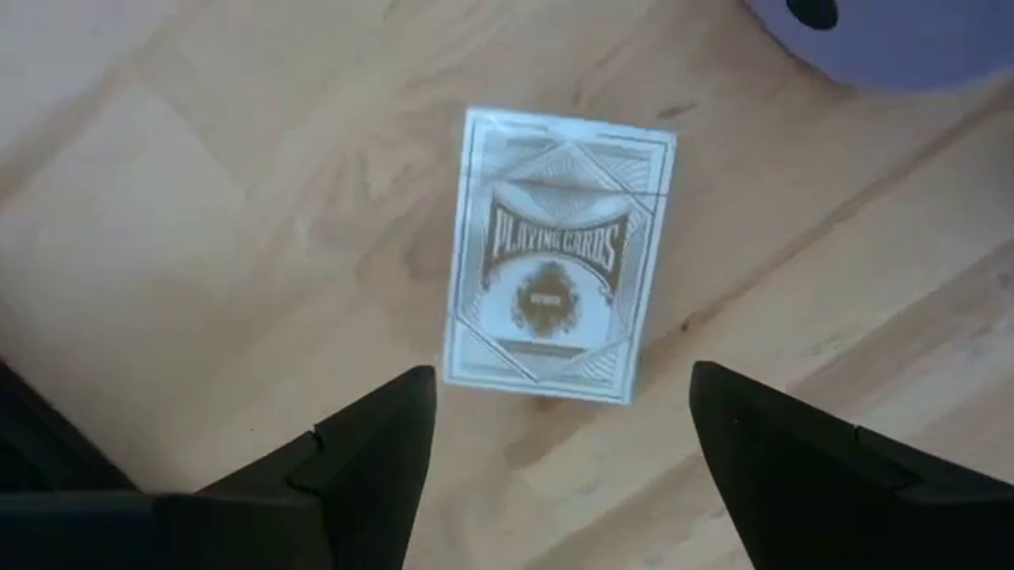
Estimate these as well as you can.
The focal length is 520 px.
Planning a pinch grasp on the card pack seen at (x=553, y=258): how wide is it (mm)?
64 millimeters.

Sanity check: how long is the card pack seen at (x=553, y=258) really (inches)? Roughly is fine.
4 inches.

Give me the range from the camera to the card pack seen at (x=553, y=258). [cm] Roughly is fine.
16 centimeters.

